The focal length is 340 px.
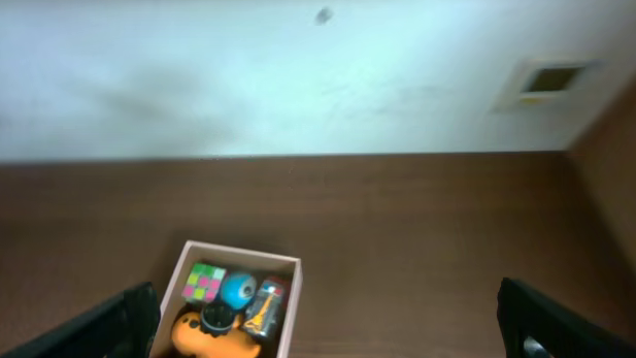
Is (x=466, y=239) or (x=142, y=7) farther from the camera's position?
(x=466, y=239)

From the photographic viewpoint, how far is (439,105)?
653 mm

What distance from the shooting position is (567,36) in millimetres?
533

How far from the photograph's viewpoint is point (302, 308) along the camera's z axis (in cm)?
58.2

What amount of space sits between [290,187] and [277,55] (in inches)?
11.12

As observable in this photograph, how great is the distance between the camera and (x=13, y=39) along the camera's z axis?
52.6 cm

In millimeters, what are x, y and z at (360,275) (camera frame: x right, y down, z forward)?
(78, 178, 616)

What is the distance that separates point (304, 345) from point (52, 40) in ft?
2.089

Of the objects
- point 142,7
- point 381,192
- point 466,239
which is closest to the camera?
point 142,7

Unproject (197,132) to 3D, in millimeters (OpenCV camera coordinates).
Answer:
(-253, -98, 702)

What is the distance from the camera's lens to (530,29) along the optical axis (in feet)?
1.714

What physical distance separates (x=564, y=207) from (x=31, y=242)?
1.086 m

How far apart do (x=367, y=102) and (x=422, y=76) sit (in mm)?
109

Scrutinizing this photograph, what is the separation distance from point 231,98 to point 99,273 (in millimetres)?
408

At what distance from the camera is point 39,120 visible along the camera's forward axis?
0.665 metres

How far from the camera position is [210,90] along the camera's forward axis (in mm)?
613

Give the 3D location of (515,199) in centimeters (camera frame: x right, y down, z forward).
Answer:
(42.3, 4.4, 71.0)

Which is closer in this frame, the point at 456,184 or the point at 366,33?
the point at 366,33

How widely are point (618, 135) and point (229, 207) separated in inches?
31.66

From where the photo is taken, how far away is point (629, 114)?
2.106 feet

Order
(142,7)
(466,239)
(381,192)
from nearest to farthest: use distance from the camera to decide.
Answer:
(142,7)
(466,239)
(381,192)

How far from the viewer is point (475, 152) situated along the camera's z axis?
77.9cm
